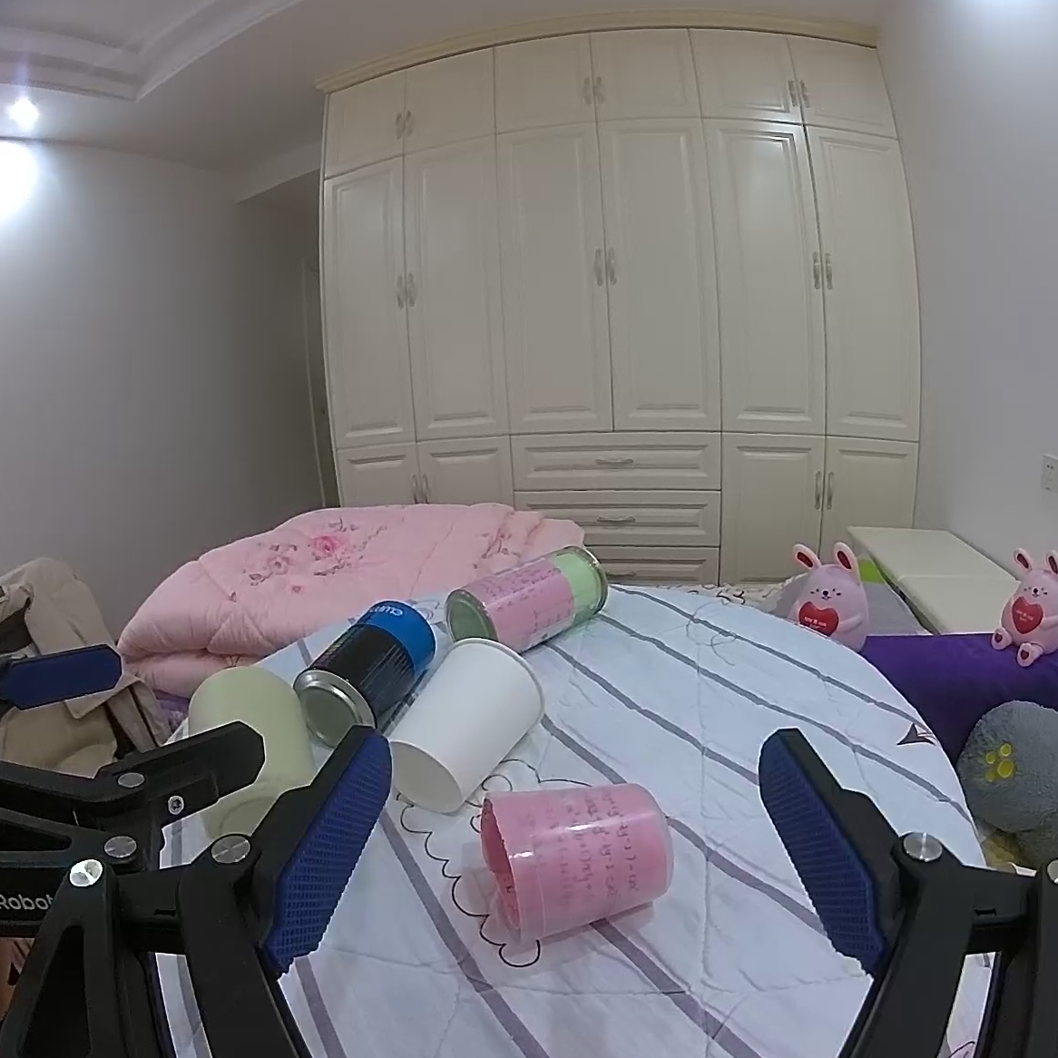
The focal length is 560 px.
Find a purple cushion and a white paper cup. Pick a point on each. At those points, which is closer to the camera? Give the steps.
Purple cushion: at (953, 678), depth: about 62.6 cm
White paper cup: at (479, 702), depth: about 30.0 cm
Compare the depths: 30.0 < 62.6
Closer to the camera: white paper cup
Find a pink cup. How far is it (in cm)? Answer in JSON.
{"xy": [570, 857], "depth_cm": 19.6}
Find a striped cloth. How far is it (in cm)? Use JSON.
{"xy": [696, 1017], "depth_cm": 16.3}
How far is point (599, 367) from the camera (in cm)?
193.3
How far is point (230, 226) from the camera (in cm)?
235.6
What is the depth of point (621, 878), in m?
0.199
